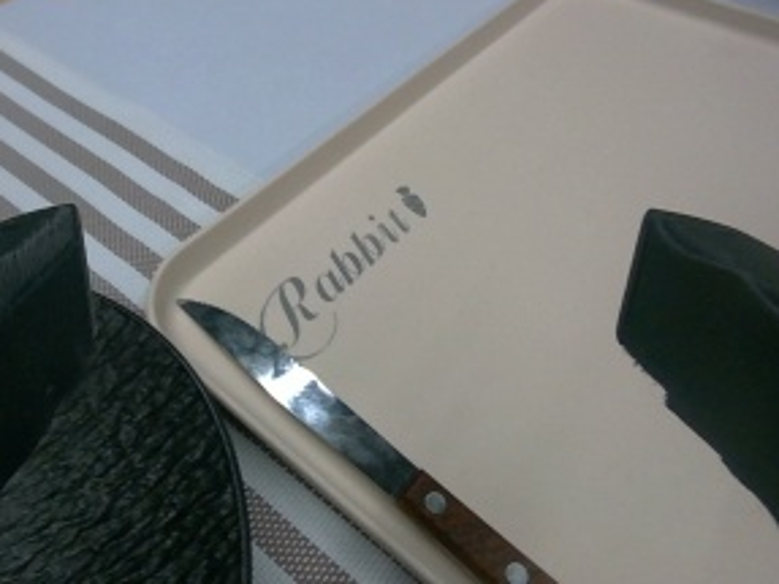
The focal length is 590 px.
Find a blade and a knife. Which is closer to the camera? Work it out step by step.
Blade: at (289, 381), depth ≈ 20.5 cm
Knife: at (476, 544), depth ≈ 17.0 cm
Depths: 17.0 < 20.5
Answer: knife
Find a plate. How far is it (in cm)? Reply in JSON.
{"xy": [120, 509], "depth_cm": 16.9}
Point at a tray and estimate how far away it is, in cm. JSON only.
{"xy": [424, 259], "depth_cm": 24.2}
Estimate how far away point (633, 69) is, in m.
0.334
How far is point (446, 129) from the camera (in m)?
0.297
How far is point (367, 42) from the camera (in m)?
0.354
